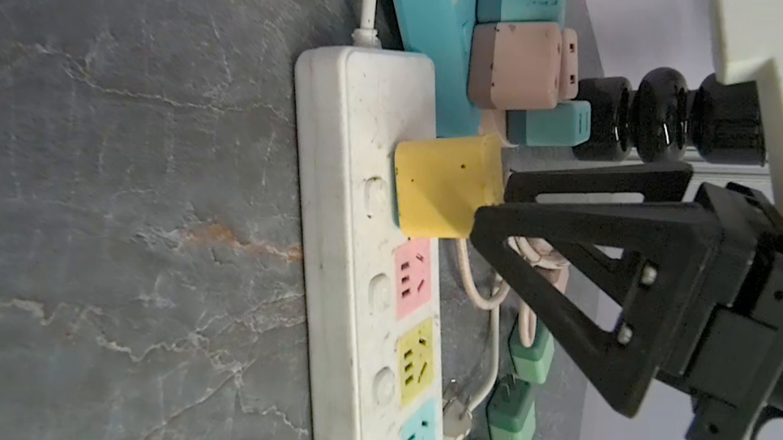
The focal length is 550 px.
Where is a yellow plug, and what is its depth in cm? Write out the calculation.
Position in the image: (447, 170)
Edge pixels: (397, 193), (502, 184)
Size in the image = √((502 - 397)² + (193 - 184)²) = 105 px
Physical size ≈ 4.6 cm
Distance = focal length · physical size / size in the image = 550 · 4.6 / 105 = 24.1 cm
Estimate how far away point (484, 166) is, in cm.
23.1
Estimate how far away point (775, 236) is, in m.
0.168
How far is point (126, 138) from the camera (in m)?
0.175
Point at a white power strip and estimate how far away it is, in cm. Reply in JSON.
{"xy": [361, 89], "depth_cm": 22.9}
